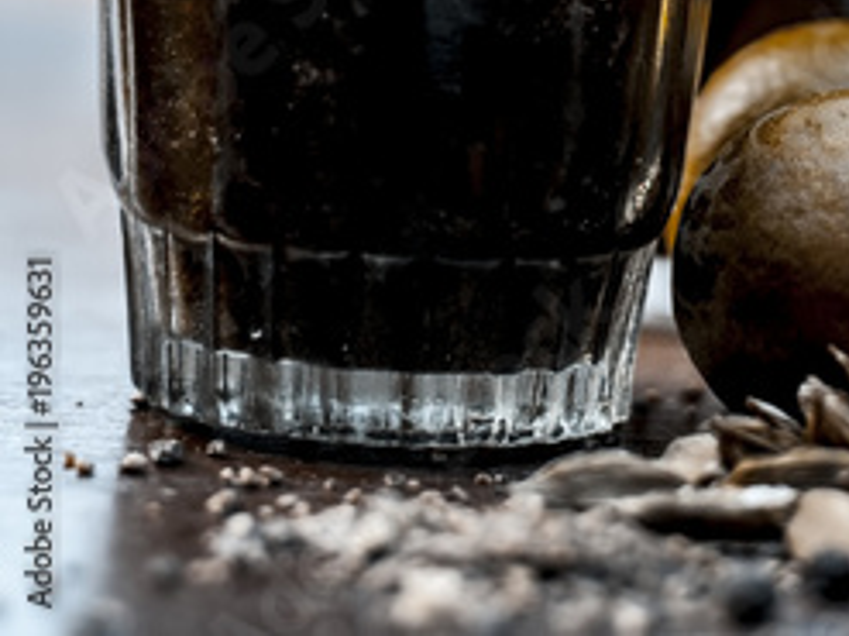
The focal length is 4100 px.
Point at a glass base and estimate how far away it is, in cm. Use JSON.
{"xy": [366, 393], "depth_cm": 42.2}
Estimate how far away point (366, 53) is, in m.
0.42
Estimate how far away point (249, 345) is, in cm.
42.6
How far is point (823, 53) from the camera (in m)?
0.48
